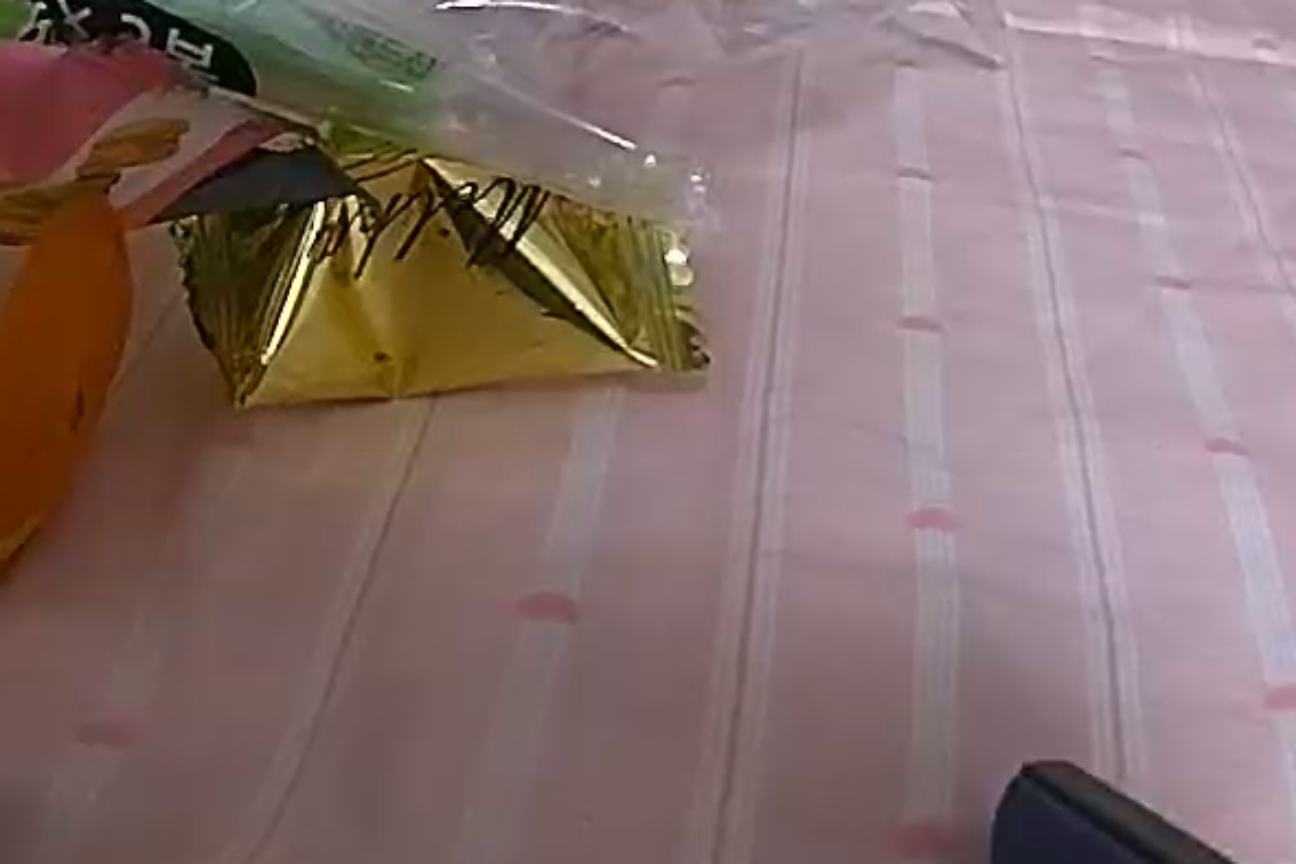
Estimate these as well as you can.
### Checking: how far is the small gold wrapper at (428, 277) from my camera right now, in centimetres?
20.3

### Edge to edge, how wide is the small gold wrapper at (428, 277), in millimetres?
30

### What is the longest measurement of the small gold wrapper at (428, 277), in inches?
2.5

